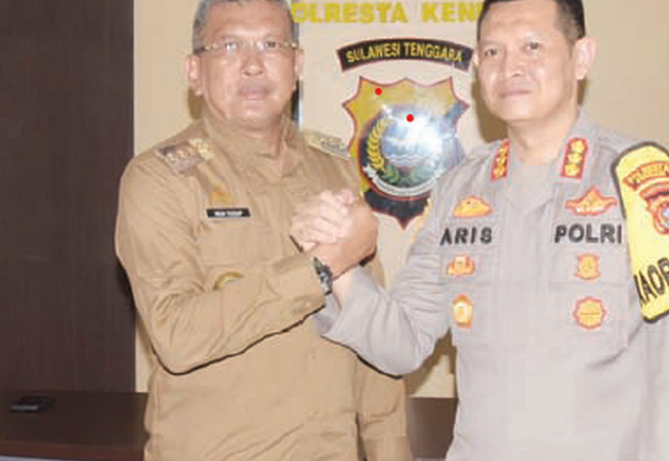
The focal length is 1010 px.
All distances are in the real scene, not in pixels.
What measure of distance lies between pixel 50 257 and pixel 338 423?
7.81 ft

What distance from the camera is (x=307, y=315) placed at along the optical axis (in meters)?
1.81

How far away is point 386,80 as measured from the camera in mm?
3900

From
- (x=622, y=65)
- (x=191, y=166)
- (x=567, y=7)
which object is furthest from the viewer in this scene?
(x=622, y=65)

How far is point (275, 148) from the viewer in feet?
6.84

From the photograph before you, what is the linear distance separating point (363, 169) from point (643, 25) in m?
1.19

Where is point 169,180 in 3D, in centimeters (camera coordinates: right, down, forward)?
(-31, -10, 193)

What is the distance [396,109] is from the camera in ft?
12.8

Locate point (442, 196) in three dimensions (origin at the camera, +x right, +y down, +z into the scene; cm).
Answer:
(20, -6, 186)

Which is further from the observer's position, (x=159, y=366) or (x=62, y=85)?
(x=62, y=85)

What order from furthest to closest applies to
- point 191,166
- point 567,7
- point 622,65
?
point 622,65 > point 191,166 > point 567,7

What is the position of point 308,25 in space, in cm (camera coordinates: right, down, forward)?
(-10, -79, 389)

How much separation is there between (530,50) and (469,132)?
226 centimetres

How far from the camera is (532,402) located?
5.18ft

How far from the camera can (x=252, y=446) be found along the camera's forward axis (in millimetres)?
1896

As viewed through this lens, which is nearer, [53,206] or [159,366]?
[159,366]

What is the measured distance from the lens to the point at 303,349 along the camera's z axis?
194cm

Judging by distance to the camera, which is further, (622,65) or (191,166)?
(622,65)

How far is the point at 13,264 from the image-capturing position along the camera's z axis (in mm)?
4067

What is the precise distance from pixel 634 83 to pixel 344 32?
3.68 ft

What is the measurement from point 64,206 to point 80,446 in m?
1.61

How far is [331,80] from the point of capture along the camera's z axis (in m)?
3.91

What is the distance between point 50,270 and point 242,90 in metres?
2.31
